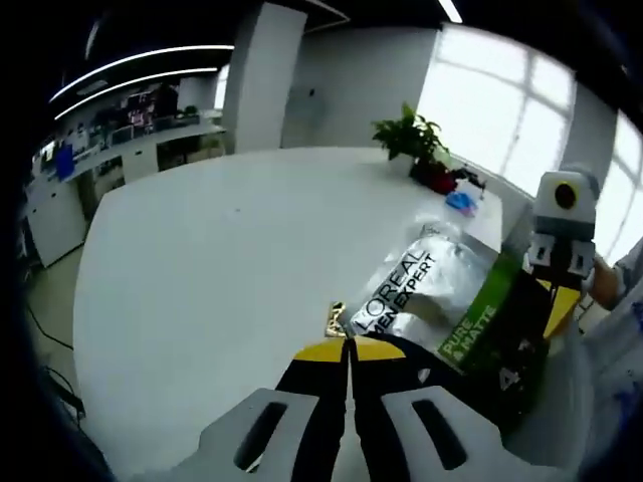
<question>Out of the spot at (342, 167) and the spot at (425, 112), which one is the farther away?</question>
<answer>spot at (425, 112)</answer>
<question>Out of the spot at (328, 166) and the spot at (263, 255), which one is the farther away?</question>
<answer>spot at (328, 166)</answer>
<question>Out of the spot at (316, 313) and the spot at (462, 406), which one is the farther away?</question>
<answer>spot at (316, 313)</answer>
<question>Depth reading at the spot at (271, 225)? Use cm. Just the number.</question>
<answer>45.2</answer>
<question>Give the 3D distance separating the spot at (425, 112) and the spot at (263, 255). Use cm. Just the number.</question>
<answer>241.7</answer>
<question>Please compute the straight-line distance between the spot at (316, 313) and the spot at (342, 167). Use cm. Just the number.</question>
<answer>80.8</answer>
